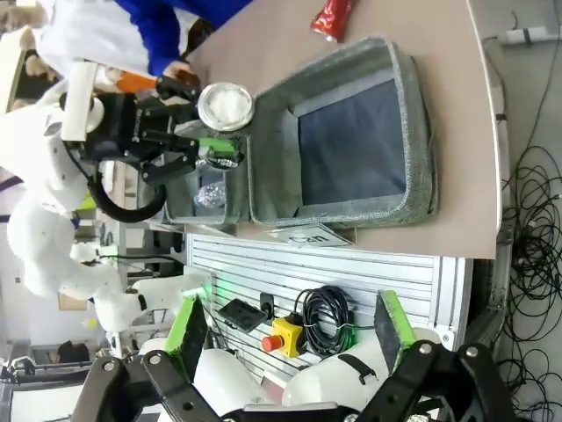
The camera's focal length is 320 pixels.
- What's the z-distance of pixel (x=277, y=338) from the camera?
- 27.9 inches
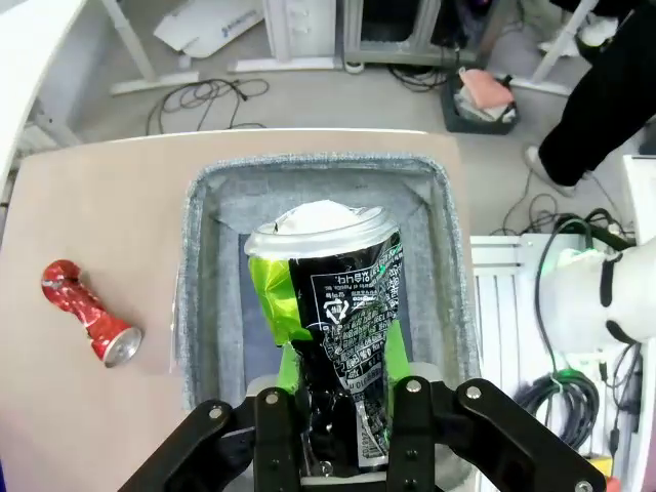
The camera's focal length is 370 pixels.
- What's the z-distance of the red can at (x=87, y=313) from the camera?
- 12.0 inches
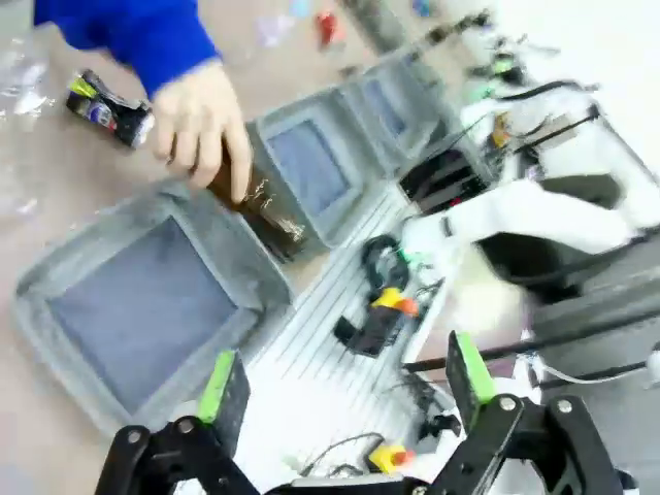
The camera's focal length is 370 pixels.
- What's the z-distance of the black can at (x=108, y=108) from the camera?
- 15.3 inches
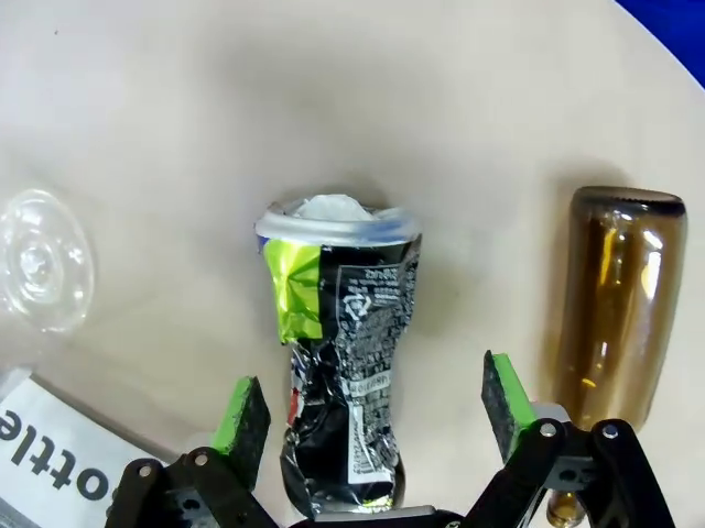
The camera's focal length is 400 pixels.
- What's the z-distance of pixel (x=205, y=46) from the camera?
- 5.5 inches
